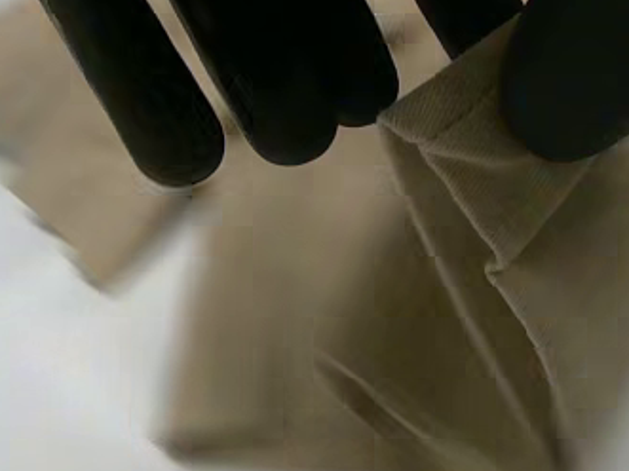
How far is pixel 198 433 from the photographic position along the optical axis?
0.273 m

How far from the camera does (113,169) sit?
0.381 meters

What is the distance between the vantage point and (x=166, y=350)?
0.301 m

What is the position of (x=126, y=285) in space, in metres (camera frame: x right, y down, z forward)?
(-0.080, 0.021, 0.332)

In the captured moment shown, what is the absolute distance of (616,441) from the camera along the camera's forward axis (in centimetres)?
21.2

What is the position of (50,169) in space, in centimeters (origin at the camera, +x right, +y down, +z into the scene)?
(-13.9, -3.5, 40.3)

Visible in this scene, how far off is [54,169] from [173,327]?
0.475ft

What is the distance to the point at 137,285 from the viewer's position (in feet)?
1.080

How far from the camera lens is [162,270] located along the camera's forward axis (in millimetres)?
328

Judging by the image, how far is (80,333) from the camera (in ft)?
1.078

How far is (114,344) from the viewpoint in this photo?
0.315 m

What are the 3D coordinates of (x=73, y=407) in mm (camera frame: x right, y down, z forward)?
(-93, 66, 305)

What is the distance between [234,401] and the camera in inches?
10.70
